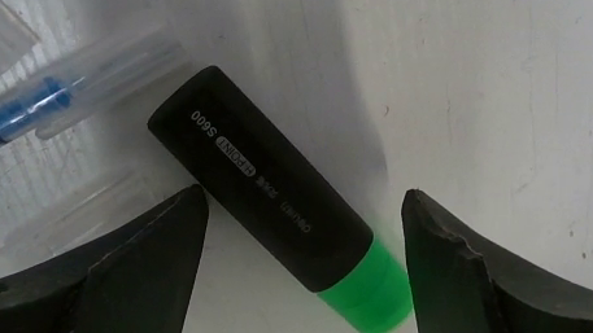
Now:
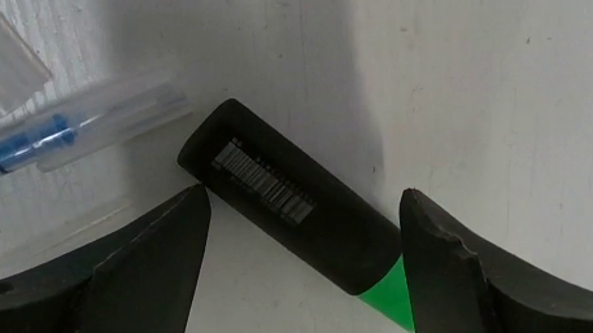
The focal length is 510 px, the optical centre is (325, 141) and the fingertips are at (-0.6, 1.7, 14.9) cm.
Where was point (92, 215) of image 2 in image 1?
[100, 183]
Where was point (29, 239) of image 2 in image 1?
[39, 212]
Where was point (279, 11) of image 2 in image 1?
out of view
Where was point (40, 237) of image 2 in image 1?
[50, 210]
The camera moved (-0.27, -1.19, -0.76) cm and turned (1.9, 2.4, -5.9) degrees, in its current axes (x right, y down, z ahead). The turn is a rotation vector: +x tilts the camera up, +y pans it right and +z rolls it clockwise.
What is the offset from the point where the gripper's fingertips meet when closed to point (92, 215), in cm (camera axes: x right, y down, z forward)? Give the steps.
Match in image 1: (100, 183)
Lens distortion: small
Corrected for the turn = (100, 183) rotated by (-1.9, -2.4, 5.9) degrees = (69, 176)
Disparity in y = 176 - 215 = -39 px
Pixels from centre = 176 - 141 = 35 px
Depth = (focal length × move down - pixels from centre × move ahead) / disparity = (510 × (-1.19) - 35 × (-0.76)) / (-39) = (-606.9 - (-26.6)) / (-39) = -580.3 / (-39) = 14.9 cm
Right of the camera = (x - centre x) × depth / focal length = (92 - 325) × 14.9 / 510 = -6.8 cm
Down from the camera = (y - centre y) × depth / focal length = (215 - 141) × 14.9 / 510 = 2.2 cm
From the fingertips = (right, down, depth) - fingertips = (-6.8, 2.2, 14.9) - (-0.6, 1.7, 14.9) = (-6.2, 0.5, 0.0) cm
Between the fingers? no
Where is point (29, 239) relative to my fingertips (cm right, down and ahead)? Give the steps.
Match in image 1: (39, 212)
Lens distortion: small
Corrected for the turn = (39, 212) rotated by (-1.9, -2.4, 5.9) degrees = (2, 199)
Disparity in y = 199 - 239 = -40 px
Pixels from centre = 199 - 141 = 58 px
Depth = (focal length × move down - pixels from centre × move ahead) / disparity = (510 × (-1.19) - 58 × (-0.76)) / (-40) = (-606.9 - (-44.08)) / (-40) = -562.82 / (-40) = 14.1 cm
Right of the camera = (x - centre x) × depth / focal length = (29 - 325) × 14.1 / 510 = -8.2 cm
Down from the camera = (y - centre y) × depth / focal length = (239 - 141) × 14.1 / 510 = 2.7 cm
From the fingertips = (right, down, depth) - fingertips = (-8.2, 2.7, 14.1) - (-0.6, 1.7, 14.9) = (-7.6, 1.0, -0.8) cm
Between the fingers? no
